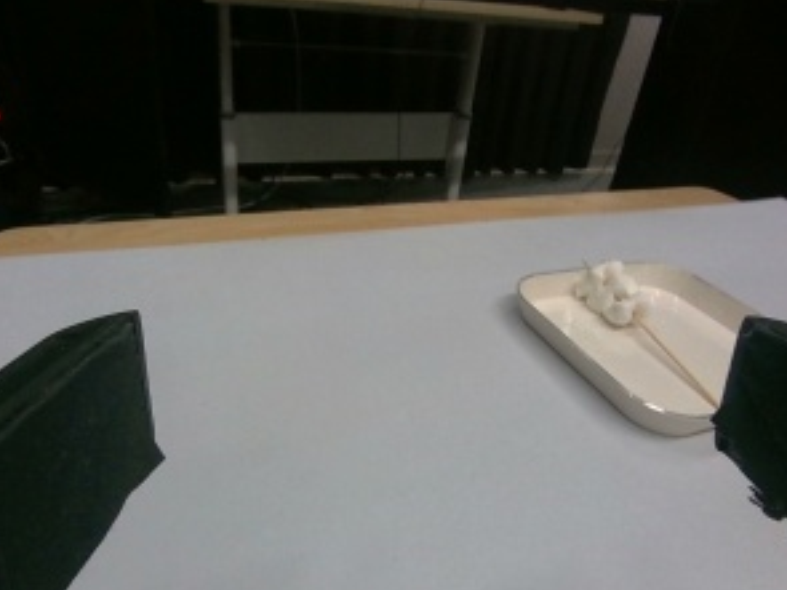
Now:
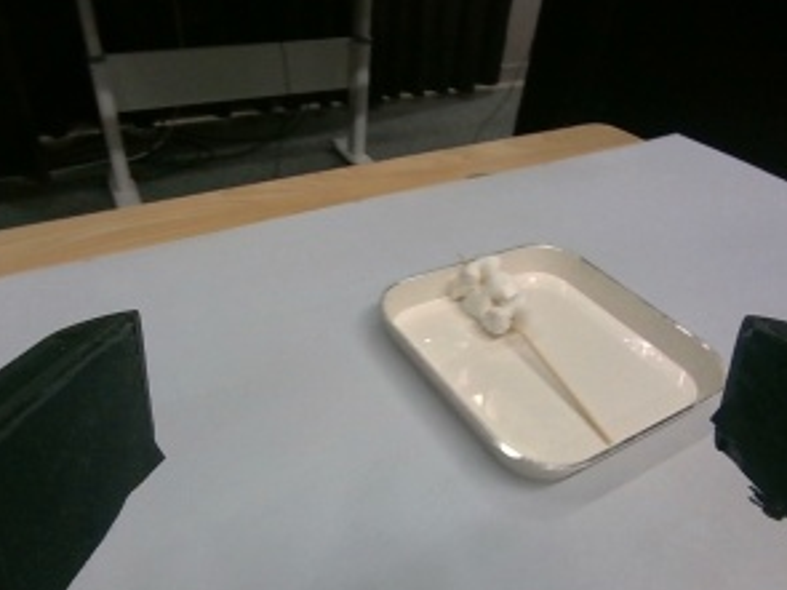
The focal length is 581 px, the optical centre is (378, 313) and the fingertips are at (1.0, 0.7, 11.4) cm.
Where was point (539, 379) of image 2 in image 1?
[658, 362]
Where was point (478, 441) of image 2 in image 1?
[606, 398]
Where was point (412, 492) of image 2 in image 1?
[550, 427]
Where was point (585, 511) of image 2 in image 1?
[705, 461]
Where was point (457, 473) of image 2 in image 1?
[588, 419]
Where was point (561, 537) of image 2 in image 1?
[684, 477]
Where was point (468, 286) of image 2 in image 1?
[592, 286]
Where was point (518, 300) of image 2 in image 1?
[640, 297]
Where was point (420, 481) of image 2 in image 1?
[557, 420]
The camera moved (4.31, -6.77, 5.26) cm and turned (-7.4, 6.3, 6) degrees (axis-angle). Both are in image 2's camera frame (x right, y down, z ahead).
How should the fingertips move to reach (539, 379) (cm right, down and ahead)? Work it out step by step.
In image 1: (658, 362)
Lens distortion: small
Corrected for the turn = (658, 362) rotated by (7.4, -6.3, -6) degrees = (583, 261)
Shift in y = 261 − 379 = -118 px
Pixels from centre = 261 − 313 = -52 px
Depth = (focal length × move down − pixels from centre × move ahead) ÷ shift = (581 × (-6.77) − (-52) × 5.26) ÷ (-118) = (-3933.37 − (-273.52)) ÷ (-118) = -3659.85 ÷ (-118) = 31.0 cm
Right of the camera = (x − centre x) × depth ÷ focal length = (539 − 378) × 31.0 ÷ 581 = 8.6 cm
Down from the camera = (y − centre y) × depth ÷ focal length = (379 − 313) × 31.0 ÷ 581 = 3.5 cm
Offset = (right, down, depth) − fingertips = (8.6, 3.5, 31.0) − (1.0, 0.7, 11.4) = (7.6, 2.8, 19.6) cm
Is that point where the fingertips would close? no
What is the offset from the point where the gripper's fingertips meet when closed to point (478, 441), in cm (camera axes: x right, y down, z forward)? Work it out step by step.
In image 1: (606, 398)
Lens distortion: small
Corrected for the turn = (606, 398) rotated by (7.4, -6.3, -6) degrees = (537, 301)
Shift in y = 301 − 441 = -140 px
Pixels from centre = 301 − 313 = -12 px
Depth = (focal length × move down − pixels from centre × move ahead) ÷ shift = (581 × (-6.77) − (-12) × 5.26) ÷ (-140) = (-3933.37 − (-63.12)) ÷ (-140) = -3870.25 ÷ (-140) = 27.6 cm
Right of the camera = (x − centre x) × depth ÷ focal length = (478 − 378) × 27.6 ÷ 581 = 4.8 cm
Down from the camera = (y − centre y) × depth ÷ focal length = (441 − 313) × 27.6 ÷ 581 = 6.1 cm
Offset = (right, down, depth) − fingertips = (4.8, 6.1, 27.6) − (1.0, 0.7, 11.4) = (3.8, 5.4, 16.2) cm
Is that point where the fingertips would close? no
